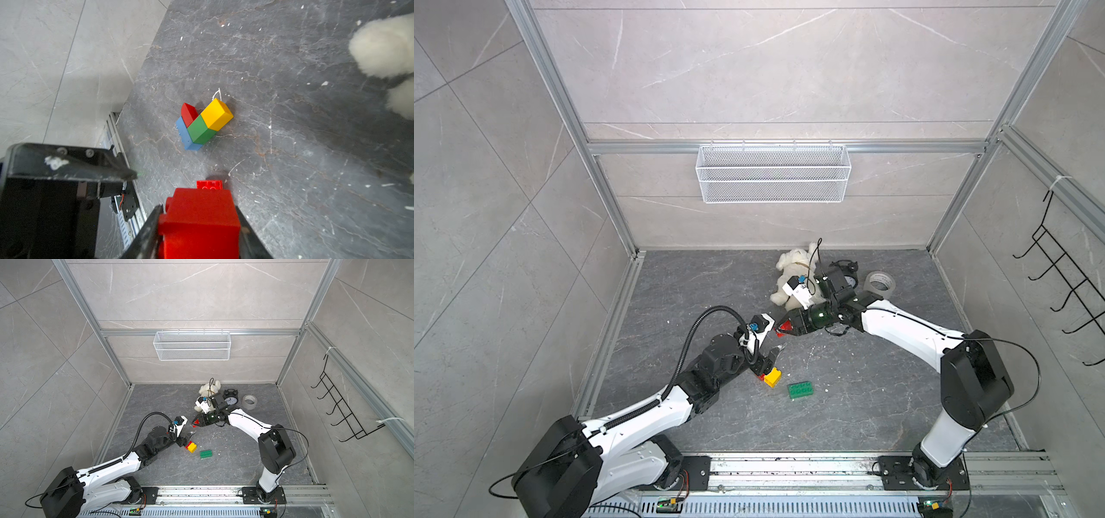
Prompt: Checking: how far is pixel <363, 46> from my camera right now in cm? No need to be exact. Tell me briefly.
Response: Looks like 13 cm.

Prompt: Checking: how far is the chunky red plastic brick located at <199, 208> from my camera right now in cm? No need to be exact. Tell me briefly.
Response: Looks like 9 cm.

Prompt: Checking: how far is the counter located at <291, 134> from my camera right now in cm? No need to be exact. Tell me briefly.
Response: Looks like 19 cm.

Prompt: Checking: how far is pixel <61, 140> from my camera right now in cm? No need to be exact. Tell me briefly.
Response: Looks like 58 cm.

